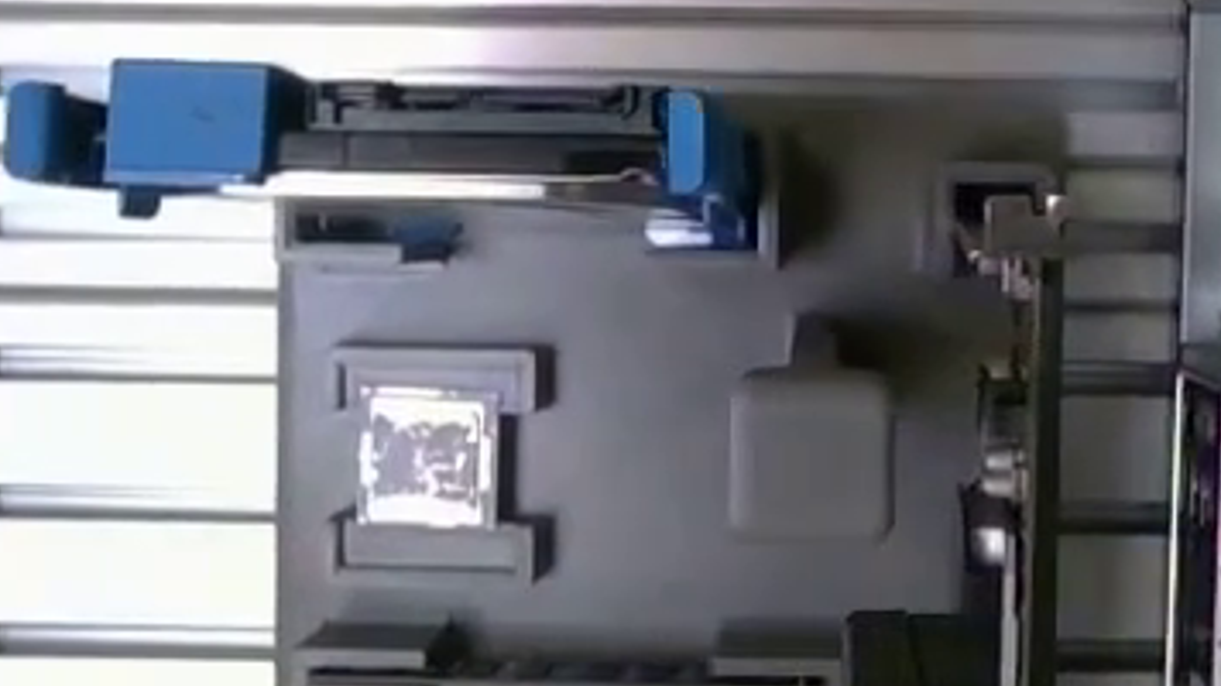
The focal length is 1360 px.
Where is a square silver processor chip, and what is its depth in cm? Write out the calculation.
Position in the image: (427, 447)
Opposite edges: (357, 453), (494, 459)
Span in pixels = √((494 − 357)² + (459 − 453)²) = 137 px
Real span ≈ 3.7 cm
Depth = focal length × real span / span in pixels = 1360 × 3.7 / 137 = 36.7 cm
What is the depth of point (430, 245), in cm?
35.7
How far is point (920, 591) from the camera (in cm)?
37.3
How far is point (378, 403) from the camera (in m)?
0.364
